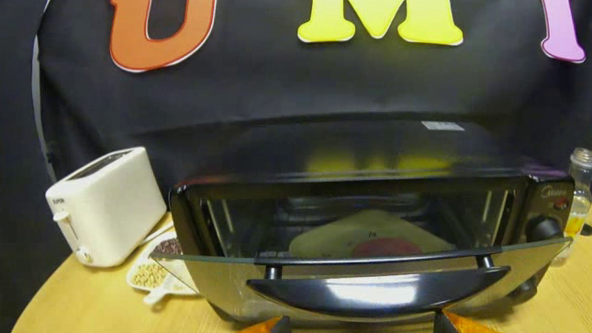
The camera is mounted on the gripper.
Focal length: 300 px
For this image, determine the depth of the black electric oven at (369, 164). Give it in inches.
Depth: 8.4 in.

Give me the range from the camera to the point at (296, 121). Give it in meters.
Roughly 0.574 m from the viewpoint.

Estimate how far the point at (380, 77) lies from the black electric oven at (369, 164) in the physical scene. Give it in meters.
Just about 0.395 m.

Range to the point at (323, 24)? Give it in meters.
It's about 0.522 m away.

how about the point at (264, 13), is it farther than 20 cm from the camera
yes

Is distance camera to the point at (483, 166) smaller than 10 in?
yes

